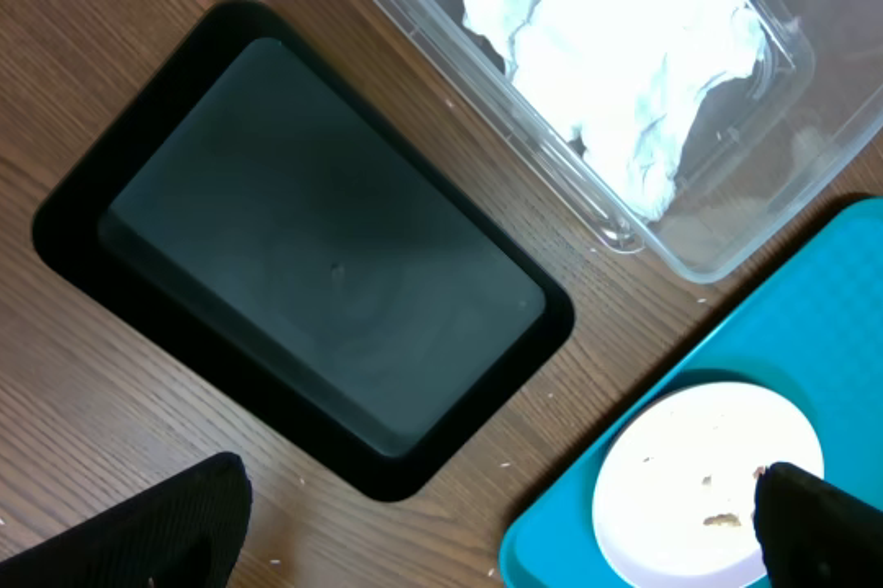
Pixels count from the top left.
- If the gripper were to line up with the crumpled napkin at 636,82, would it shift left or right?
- Easy: right.
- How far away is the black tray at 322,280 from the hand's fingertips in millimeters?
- It's 281mm.
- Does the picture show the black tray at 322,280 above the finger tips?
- Yes.
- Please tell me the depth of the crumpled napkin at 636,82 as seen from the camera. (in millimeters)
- Its depth is about 334mm.
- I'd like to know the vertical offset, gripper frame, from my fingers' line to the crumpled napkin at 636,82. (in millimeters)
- About 47mm up.
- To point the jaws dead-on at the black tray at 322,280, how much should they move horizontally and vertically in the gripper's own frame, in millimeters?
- Shift 120mm left and 70mm down.
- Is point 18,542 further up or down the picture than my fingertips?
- In the picture, point 18,542 appears further down.
